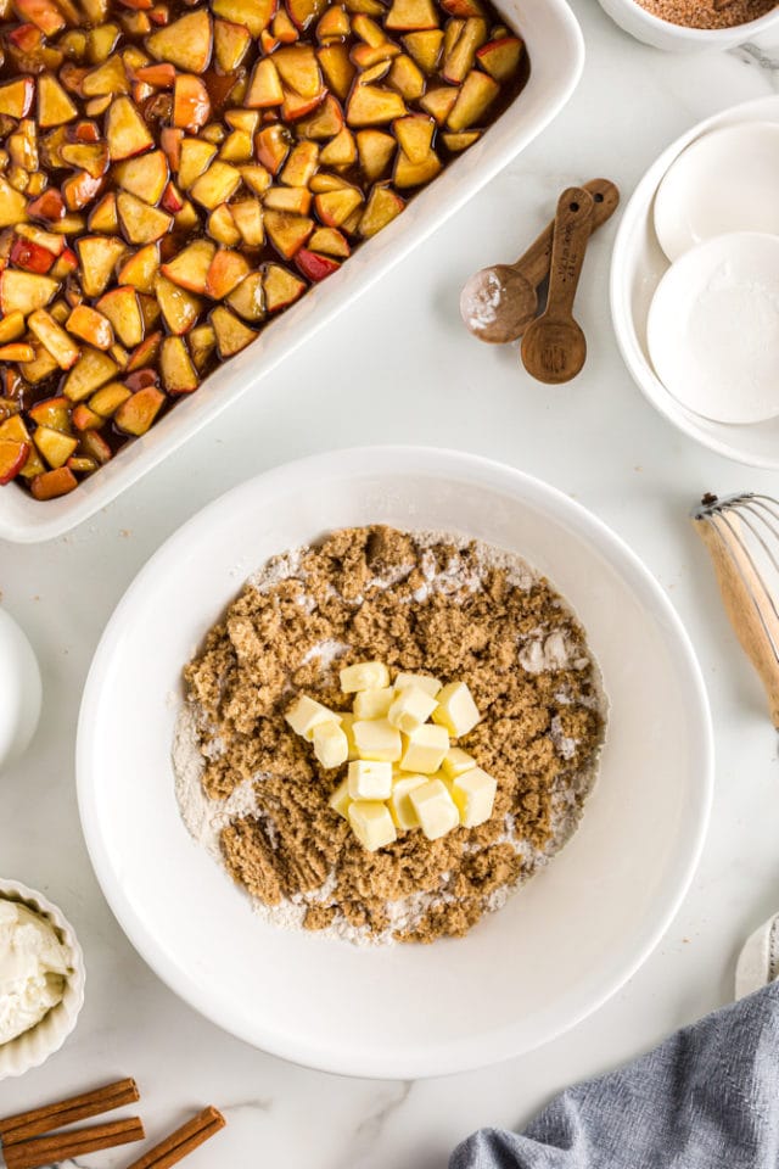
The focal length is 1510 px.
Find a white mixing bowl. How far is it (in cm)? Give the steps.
Location: (510, 944)
Edges: (82, 720), (700, 846)
Size in the image = √((700 - 82)² + (846 - 720)²) = 631 px
True size ≈ 27.0 cm
Distance from the camera = focal length · true size / size in the image = 1510 · 27.0 / 631 = 64.6 cm
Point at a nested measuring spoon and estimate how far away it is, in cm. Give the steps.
Location: (556, 320)
Edges: (547, 384), (578, 186)
Size in the image = √((578 - 547)² + (384 - 186)²) = 200 px
True size ≈ 8.7 cm
Distance from the camera = focal length · true size / size in the image = 1510 · 8.7 / 200 = 65.7 cm
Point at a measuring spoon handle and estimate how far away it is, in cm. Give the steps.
Location: (569, 250)
Edges: (556, 318), (578, 186)
Size in the image = √((578 - 556)² + (318 - 186)²) = 134 px
True size ≈ 5.8 cm
Distance from the camera = focal length · true size / size in the image = 1510 · 5.8 / 134 = 65.4 cm
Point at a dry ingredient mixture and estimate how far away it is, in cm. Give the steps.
Location: (408, 633)
Edges: (203, 845), (569, 611)
Size in the image = √((569 - 203)² + (845 - 611)²) = 434 px
True size ≈ 19.0 cm
Distance from the camera = focal length · true size / size in the image = 1510 · 19.0 / 434 = 66.1 cm
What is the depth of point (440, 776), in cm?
65.5
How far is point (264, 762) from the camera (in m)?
0.657
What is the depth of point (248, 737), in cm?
65.9
